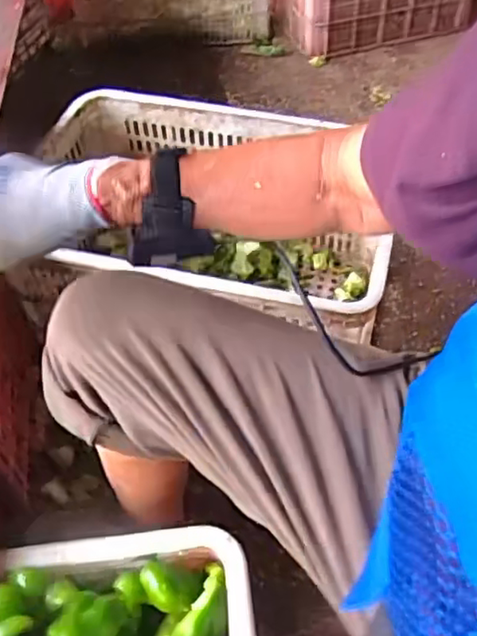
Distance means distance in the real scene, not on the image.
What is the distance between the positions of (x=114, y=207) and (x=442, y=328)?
731mm

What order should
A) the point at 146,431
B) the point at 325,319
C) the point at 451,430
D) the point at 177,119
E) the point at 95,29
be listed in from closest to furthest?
the point at 451,430, the point at 146,431, the point at 325,319, the point at 177,119, the point at 95,29

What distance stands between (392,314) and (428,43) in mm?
861

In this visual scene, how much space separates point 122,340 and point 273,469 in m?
0.154

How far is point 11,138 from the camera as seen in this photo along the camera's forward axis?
149.0 cm

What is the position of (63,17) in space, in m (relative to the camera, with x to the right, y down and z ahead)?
(-0.432, -0.741, 1.475)

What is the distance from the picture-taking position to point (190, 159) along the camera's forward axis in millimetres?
454

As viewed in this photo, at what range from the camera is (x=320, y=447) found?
0.489 m

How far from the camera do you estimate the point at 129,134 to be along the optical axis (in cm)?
99.6

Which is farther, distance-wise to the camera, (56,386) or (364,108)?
(364,108)

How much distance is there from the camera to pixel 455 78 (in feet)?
0.929

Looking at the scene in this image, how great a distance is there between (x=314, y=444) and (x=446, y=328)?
617 millimetres

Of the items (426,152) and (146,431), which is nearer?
(426,152)

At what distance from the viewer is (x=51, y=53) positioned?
1.498 meters

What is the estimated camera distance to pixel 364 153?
385mm

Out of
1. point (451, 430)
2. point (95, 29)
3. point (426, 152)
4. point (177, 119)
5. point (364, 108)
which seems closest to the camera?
point (451, 430)

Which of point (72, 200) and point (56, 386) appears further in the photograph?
point (56, 386)

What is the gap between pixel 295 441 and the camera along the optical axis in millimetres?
491

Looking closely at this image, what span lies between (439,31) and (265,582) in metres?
1.346

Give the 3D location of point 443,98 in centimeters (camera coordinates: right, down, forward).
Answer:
(10.4, -11.1, 29.4)

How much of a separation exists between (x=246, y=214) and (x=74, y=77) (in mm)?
1262

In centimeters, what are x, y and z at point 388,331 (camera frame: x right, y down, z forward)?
(25.6, 2.1, 103.6)

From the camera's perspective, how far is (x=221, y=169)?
45.0 cm
